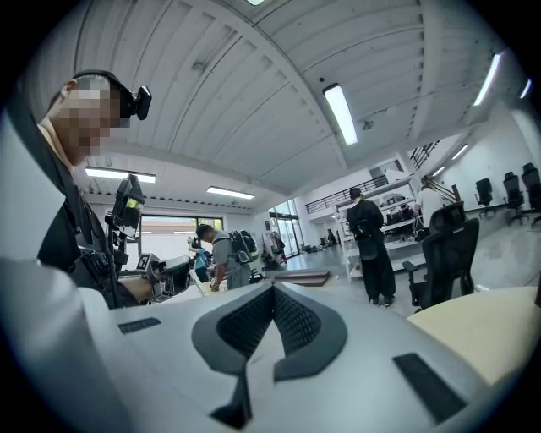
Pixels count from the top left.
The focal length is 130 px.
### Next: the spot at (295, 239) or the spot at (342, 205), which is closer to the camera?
Between the spot at (295, 239) and the spot at (342, 205), the one more in the foreground is the spot at (342, 205).

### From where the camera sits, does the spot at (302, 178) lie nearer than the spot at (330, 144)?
No

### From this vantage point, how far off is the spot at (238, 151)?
The spot at (238, 151) has a depth from the camera of 6.7 feet.

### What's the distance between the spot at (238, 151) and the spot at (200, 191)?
The distance from the spot at (238, 151) to the spot at (200, 191) is 5.4 feet.

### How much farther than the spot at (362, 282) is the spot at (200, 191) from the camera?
From the viewpoint, the spot at (200, 191) is farther than the spot at (362, 282) by approximately 2.4 feet.

